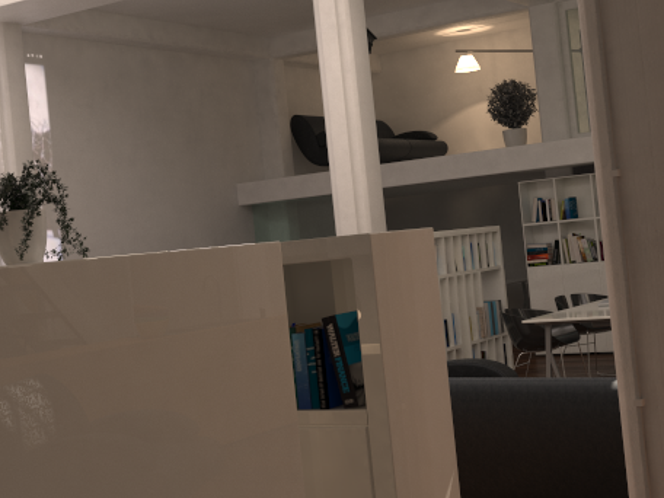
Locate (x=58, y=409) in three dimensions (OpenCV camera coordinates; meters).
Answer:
(-0.68, 0.40, 3.18)

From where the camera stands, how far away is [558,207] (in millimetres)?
18445

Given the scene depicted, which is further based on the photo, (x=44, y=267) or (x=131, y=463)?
(x=131, y=463)

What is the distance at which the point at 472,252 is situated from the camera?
15.3 meters

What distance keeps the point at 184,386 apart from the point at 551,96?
51.9 ft

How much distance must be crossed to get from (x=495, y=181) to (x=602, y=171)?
15.8m

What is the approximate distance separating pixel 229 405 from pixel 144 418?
1.35 feet

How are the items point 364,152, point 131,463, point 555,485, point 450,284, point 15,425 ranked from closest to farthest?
point 15,425, point 131,463, point 555,485, point 364,152, point 450,284

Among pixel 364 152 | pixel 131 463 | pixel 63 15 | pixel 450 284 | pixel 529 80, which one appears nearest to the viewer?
pixel 131 463

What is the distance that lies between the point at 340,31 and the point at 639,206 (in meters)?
8.15

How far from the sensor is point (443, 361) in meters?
5.17

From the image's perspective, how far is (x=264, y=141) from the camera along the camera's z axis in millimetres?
21226

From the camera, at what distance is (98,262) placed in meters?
3.36

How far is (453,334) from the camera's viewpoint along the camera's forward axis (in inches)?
573

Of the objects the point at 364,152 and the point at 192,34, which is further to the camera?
the point at 192,34

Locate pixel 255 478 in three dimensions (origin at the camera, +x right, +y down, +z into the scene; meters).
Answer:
(-0.23, 0.70, 3.93)

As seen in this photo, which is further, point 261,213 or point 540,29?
point 261,213

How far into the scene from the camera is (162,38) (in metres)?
18.5

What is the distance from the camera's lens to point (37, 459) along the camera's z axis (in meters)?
3.10

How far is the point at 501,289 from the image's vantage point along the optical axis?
15.9 meters

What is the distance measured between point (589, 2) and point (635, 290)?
1.21m

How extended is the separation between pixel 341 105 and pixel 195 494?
9822 millimetres

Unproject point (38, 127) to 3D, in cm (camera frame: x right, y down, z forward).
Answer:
(-381, -158, 1649)
